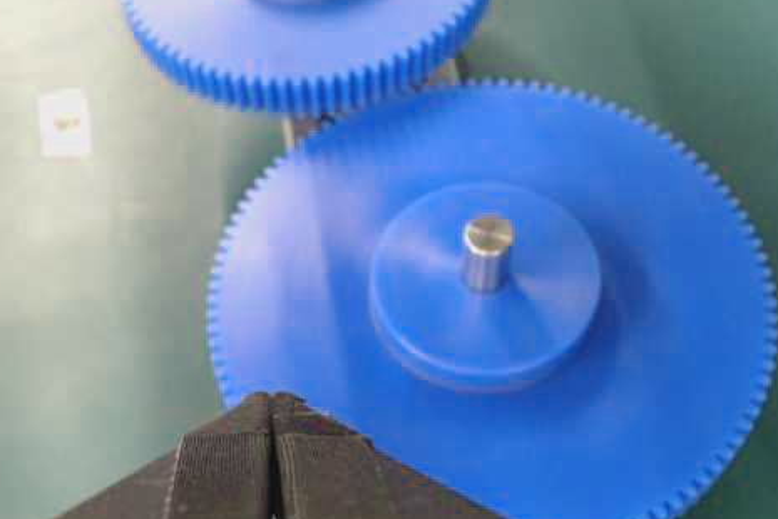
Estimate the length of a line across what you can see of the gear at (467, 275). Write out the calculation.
Actual span ≈ 14.4 cm
Edge pixels: (256, 184), (761, 403)
Apparent span = √((761 - 256)² + (403 - 184)²) = 550 px
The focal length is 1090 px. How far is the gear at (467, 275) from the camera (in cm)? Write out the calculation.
Distance = focal length × actual span / apparent span = 1090 × 14.4 / 550 = 28.5 cm
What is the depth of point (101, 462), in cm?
32.6
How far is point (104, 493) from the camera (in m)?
0.113
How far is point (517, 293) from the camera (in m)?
0.272
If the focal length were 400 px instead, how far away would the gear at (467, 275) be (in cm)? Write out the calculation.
Distance = focal length × actual span / apparent span = 400 × 14.4 / 550 = 10.5 cm
